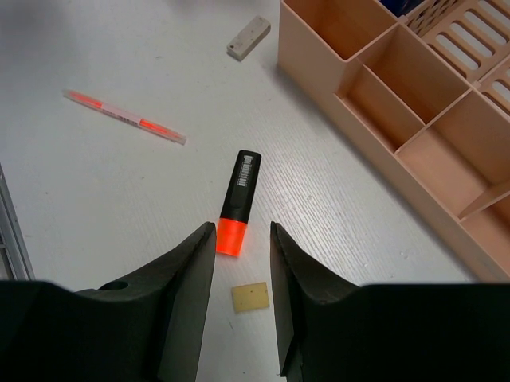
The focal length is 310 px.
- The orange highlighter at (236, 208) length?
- About 10.4 centimeters
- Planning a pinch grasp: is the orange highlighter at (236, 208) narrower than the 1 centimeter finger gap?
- No
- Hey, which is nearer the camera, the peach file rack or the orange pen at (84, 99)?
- The peach file rack
